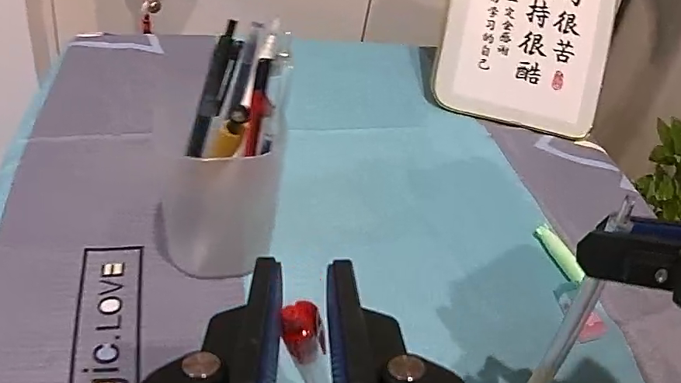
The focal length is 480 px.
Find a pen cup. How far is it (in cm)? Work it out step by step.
Location: (219, 205)
Edge pixels: (167, 185), (277, 201)
Span in the image = √((277 - 167)² + (201 - 185)²) = 111 px
Real span ≈ 6.1 cm
Depth = focal length × real span / span in the image = 480 × 6.1 / 111 = 26.4 cm
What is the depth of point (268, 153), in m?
0.234
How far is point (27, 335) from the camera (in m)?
0.220
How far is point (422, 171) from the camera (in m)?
0.391
